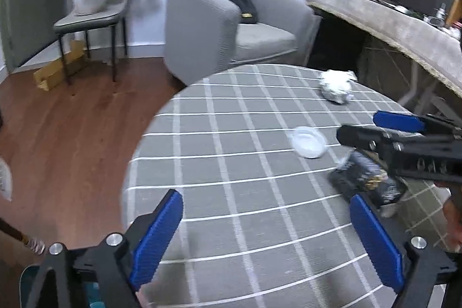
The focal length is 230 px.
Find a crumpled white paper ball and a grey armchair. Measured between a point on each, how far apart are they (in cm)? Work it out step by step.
Crumpled white paper ball: at (336, 85), depth ~ 32.6 cm
Grey armchair: at (222, 21), depth ~ 75.6 cm
Difference across the image ~ 42.0 cm
Depth difference = 75.6 - 32.6 = 43.0 cm
Distance = sqrt(difference across the image**2 + depth difference**2) = sqrt(42.0**2 + 43.0**2) = 60.1 cm
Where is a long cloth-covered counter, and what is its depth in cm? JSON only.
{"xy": [434, 46], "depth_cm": 71.0}
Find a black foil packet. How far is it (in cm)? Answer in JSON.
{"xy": [364, 179], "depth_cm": 19.3}
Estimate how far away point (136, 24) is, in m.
1.29
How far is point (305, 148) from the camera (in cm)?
24.5
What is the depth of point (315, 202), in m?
0.20
